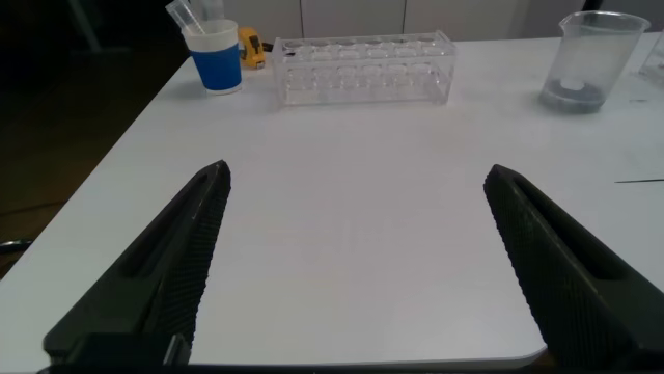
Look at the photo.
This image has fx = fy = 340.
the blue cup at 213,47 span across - 0.06 m
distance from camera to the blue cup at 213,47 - 0.46 m
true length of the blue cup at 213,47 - 0.10 m
